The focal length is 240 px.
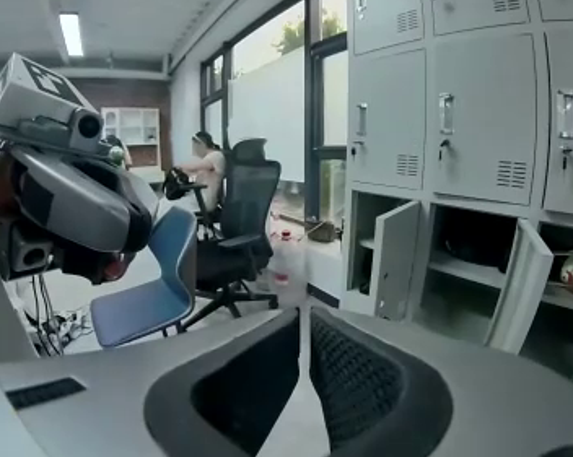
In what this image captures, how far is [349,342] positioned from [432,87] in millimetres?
728

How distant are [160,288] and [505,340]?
4.400 ft

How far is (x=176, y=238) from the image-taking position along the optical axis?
101.4 cm

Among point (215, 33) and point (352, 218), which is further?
point (215, 33)

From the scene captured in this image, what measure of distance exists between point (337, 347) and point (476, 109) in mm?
679

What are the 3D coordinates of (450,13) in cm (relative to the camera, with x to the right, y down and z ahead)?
(43.8, -57.2, 42.6)

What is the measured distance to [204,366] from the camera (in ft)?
0.230

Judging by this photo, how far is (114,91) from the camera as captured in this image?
11.532 feet

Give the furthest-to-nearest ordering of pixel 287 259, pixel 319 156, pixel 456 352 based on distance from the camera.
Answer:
pixel 319 156 > pixel 287 259 > pixel 456 352

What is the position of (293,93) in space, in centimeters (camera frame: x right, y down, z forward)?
(5.2, -120.9, 199.6)

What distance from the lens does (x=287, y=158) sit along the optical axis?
2.245 meters

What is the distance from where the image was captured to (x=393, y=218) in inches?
21.57

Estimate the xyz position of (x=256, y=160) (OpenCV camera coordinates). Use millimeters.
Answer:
(-196, -431, 1515)

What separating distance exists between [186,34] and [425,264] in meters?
4.194

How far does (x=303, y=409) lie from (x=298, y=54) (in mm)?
2514

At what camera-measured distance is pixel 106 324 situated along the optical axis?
0.915m

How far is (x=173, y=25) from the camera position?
2.603 m

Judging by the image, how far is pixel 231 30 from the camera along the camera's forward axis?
247.4 centimetres

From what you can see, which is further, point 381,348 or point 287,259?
point 287,259

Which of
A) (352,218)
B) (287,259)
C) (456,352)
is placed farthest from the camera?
(287,259)

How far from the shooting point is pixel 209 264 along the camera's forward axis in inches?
51.61

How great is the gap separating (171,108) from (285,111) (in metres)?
3.089
